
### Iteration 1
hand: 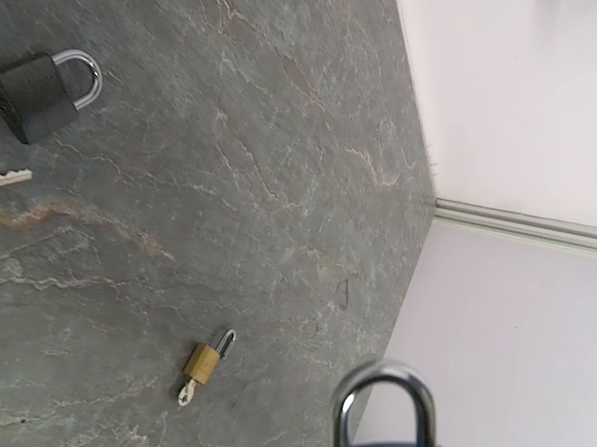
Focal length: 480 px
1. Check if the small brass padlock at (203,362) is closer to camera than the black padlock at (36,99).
No.
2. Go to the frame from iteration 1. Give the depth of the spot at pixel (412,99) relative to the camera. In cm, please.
68.3
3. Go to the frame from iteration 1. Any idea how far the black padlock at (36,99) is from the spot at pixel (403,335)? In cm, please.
67.7

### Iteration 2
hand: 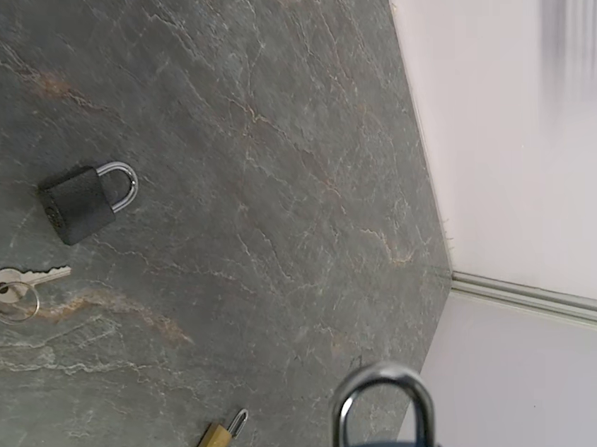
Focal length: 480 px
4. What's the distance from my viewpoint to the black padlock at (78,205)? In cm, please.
27.9
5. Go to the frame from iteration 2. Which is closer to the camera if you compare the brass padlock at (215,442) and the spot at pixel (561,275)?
brass padlock at (215,442)
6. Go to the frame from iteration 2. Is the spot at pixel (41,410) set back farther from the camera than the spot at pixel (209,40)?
No.
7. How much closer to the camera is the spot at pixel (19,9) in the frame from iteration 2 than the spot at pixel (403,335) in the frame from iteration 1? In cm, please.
54.9
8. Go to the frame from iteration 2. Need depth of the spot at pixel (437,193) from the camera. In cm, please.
79.0
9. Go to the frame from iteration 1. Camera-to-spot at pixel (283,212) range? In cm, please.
45.4
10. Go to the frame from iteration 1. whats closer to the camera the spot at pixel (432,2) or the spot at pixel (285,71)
spot at pixel (285,71)
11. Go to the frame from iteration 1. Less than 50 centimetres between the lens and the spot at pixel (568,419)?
No.
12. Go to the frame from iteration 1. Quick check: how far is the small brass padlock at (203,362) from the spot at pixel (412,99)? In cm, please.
47.0
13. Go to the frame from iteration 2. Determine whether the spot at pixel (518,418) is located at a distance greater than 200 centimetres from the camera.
No.
